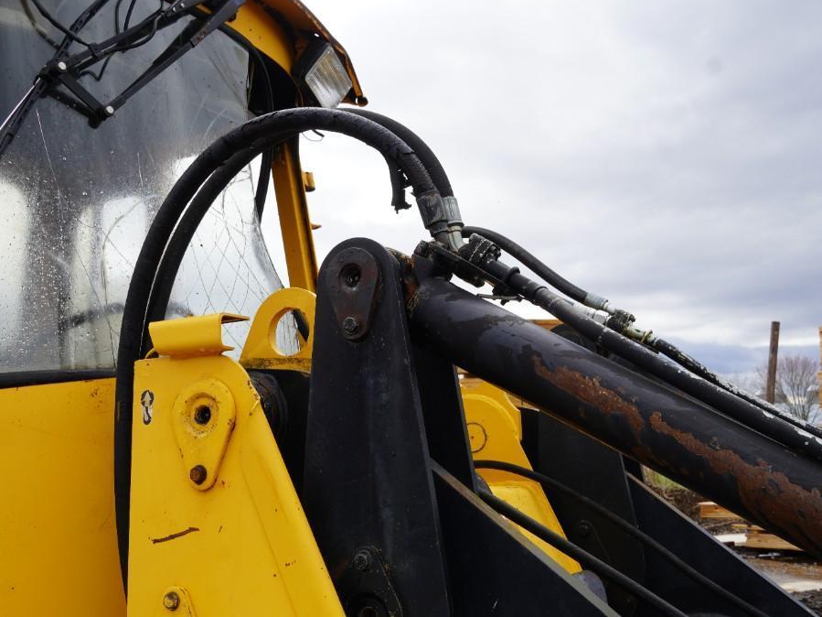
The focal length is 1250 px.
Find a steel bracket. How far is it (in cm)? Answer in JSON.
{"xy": [204, 429], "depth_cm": 177.5}
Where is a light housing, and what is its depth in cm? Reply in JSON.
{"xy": [324, 74], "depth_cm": 290.1}
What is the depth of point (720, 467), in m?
1.588
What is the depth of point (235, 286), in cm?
256.4
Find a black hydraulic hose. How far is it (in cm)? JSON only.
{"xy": [166, 223], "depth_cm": 201.8}
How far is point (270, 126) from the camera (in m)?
1.929
